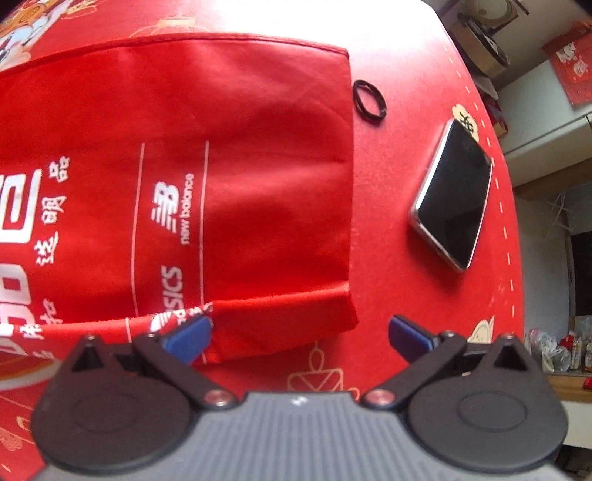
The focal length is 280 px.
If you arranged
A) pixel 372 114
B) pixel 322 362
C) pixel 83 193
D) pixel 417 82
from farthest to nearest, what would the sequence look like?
pixel 417 82 > pixel 372 114 > pixel 322 362 > pixel 83 193

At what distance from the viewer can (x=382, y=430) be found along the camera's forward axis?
0.04 metres

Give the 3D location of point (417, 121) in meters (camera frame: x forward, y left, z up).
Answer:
(0.217, -0.111, 0.122)

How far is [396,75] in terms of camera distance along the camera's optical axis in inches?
8.77

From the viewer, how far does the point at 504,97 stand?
1.08 m

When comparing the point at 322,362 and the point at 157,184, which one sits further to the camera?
the point at 322,362

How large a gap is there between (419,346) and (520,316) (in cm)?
25.9

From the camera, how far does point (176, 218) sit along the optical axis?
12.7 cm

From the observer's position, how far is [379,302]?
0.562 ft

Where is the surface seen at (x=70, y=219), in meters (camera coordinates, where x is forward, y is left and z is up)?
(0.109, 0.121, 0.018)

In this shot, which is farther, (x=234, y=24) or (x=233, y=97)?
(x=234, y=24)

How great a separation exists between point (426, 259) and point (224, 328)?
5.88 inches

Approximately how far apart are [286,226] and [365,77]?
0.17m

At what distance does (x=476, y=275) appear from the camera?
0.697 ft

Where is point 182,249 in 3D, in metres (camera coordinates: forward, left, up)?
(0.129, 0.057, 0.002)

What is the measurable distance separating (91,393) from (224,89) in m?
0.15

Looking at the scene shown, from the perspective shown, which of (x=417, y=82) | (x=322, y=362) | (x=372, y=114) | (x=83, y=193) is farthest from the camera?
(x=417, y=82)

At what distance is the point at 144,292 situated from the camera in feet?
0.39

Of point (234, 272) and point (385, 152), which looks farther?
point (385, 152)

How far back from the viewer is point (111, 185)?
0.388 ft

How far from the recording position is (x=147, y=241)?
0.12m

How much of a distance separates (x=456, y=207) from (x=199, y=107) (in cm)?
20.3

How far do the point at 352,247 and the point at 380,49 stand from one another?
0.23 m
